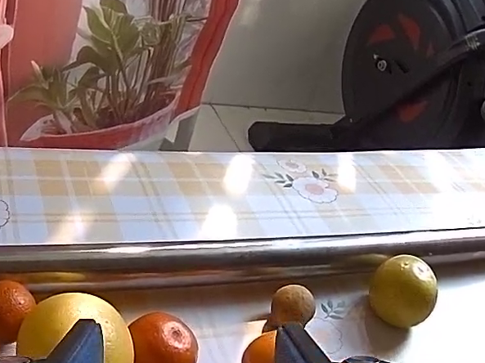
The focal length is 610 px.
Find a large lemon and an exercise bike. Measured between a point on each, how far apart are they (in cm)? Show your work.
Large lemon: pixel (403, 287), depth ≈ 36.5 cm
Exercise bike: pixel (431, 58), depth ≈ 120.4 cm
Offset across the image ≈ 51.3 cm
Depth offset = 120.4 - 36.5 = 83.9 cm
Total distance = sqrt(offset across the image^2 + depth offset^2) = sqrt(51.3^2 + 83.9^2) = 98.3 cm
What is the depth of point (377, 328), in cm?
37.7
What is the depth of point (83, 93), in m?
0.887
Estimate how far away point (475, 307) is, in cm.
41.4
